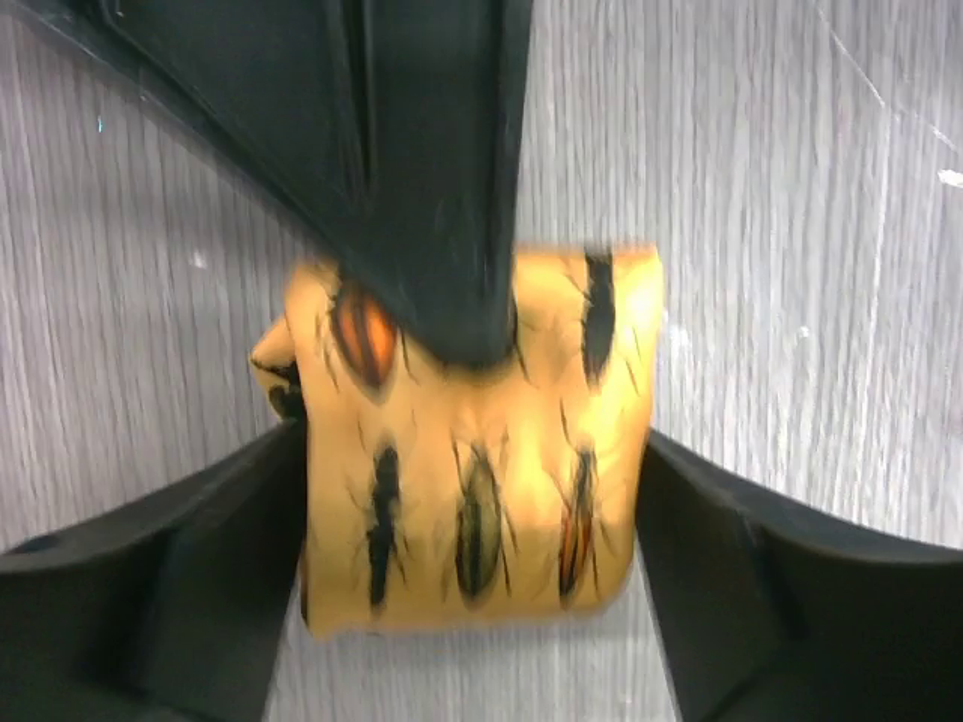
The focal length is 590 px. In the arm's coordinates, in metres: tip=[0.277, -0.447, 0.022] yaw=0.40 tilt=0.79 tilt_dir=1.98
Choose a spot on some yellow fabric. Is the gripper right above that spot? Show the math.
Yellow fabric: at (509, 522)
Spot straight below the gripper: (469, 436)
Offset right in the picture ≈ 0.008 m
Offset up in the picture ≈ -0.006 m
Picture right, in the arm's axes = (cos(yaw), sin(yaw)) = (cos(0.40), sin(0.40)) = (0.921, 0.389)
Picture up, in the arm's axes = (-sin(yaw), cos(yaw)) = (-0.389, 0.921)
Move = offset right * picture right + offset up * picture up = 0.008 * (0.921, 0.389) + (-0.006) * (-0.389, 0.921) = (0.010, -0.002) m
Goal = tip + move = (0.277, -0.447) + (0.010, -0.002) = (0.287, -0.449) m
Distance to move = sqrt(0.010^2 + (-0.002)^2) = 0.010 m
Lined up (within 0.02 m)? 0.010 < 0.02, so yes
